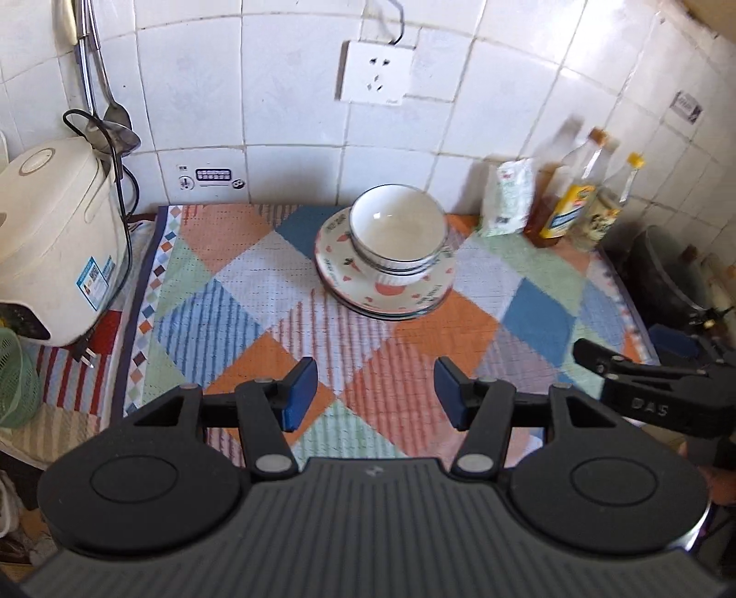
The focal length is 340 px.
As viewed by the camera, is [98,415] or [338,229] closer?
[98,415]

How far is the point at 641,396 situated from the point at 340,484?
0.535 ft

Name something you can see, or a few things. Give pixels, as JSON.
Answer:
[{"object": "rice cooker", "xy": [55, 239]}]

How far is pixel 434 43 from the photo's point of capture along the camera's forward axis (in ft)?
1.19

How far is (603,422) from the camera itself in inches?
2.67

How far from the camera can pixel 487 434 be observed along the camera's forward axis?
0.07m

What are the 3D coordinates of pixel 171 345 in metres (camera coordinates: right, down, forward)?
(-0.261, 0.074, 0.391)

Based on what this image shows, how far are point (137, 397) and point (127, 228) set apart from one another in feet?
0.86

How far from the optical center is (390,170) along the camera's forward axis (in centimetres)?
53.8

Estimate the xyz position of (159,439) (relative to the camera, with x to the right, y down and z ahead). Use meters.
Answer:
(-0.047, 0.033, 0.060)

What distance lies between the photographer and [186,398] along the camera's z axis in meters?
0.08

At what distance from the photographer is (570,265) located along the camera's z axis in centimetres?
60.5

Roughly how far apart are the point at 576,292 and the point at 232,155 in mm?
640

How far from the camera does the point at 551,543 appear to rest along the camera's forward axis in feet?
0.12

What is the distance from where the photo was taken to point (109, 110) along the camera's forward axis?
0.34 meters

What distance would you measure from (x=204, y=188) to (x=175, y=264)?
0.463 ft

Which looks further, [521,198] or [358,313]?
[521,198]

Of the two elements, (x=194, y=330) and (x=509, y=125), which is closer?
(x=194, y=330)
